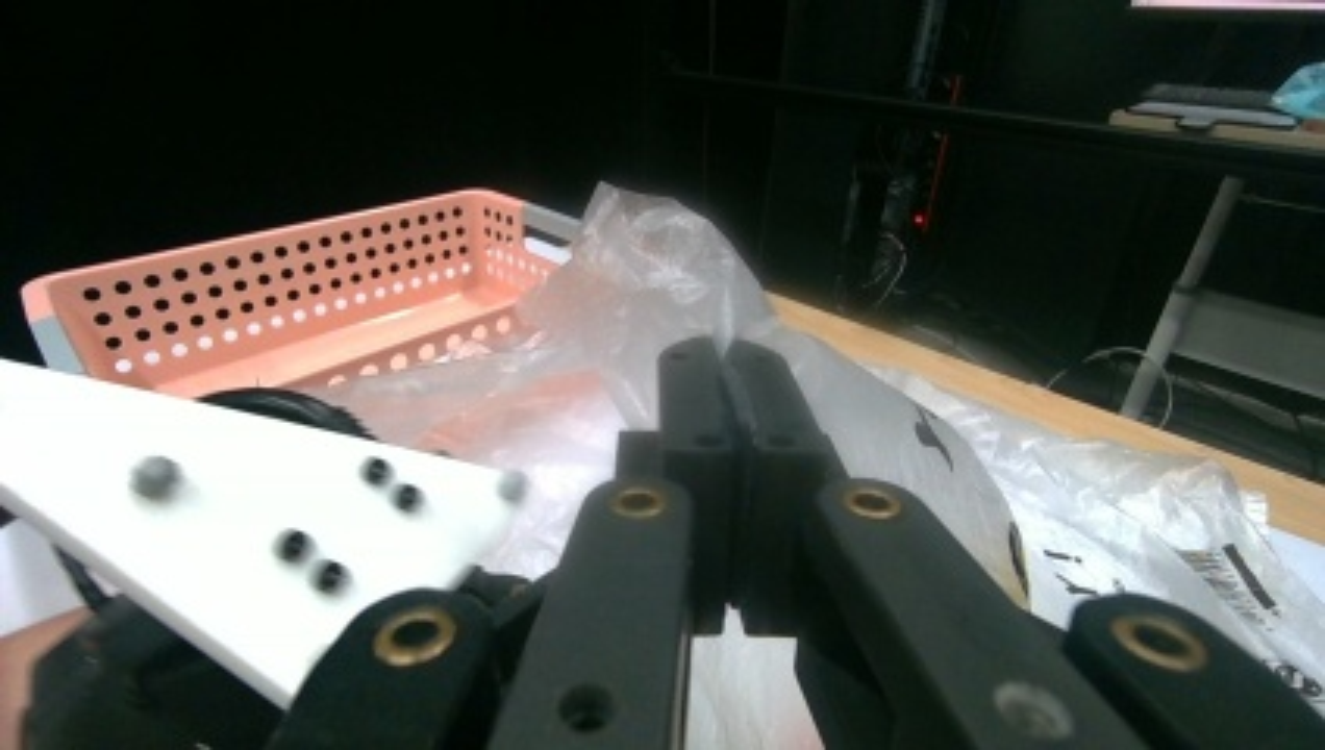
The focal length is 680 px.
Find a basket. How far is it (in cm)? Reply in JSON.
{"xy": [320, 304], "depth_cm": 48.9}
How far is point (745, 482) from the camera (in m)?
0.08
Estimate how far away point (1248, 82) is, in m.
1.42
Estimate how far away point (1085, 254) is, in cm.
155.7
